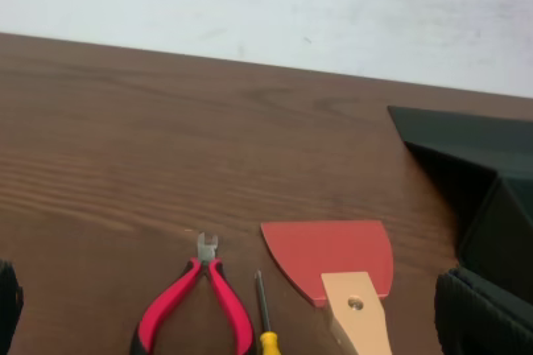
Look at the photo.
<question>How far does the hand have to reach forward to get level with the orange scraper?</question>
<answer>16.5 centimetres</answer>
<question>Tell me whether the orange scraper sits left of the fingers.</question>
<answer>No</answer>
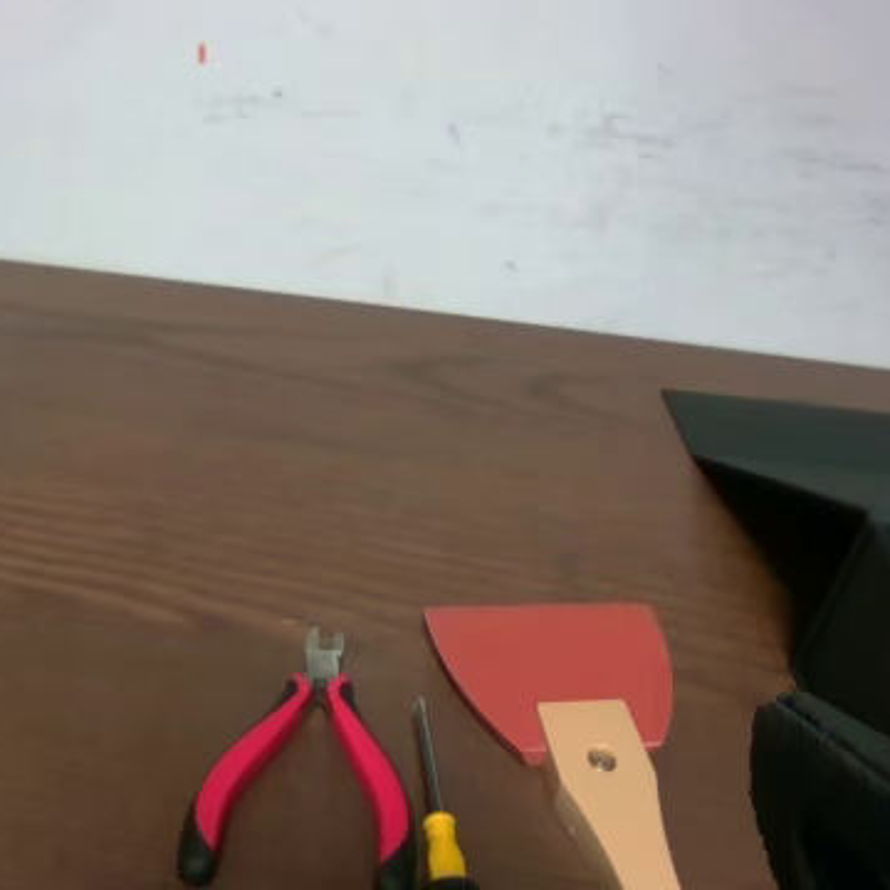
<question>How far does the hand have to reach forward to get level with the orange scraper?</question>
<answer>16.5 centimetres</answer>
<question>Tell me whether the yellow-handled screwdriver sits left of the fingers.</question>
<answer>No</answer>
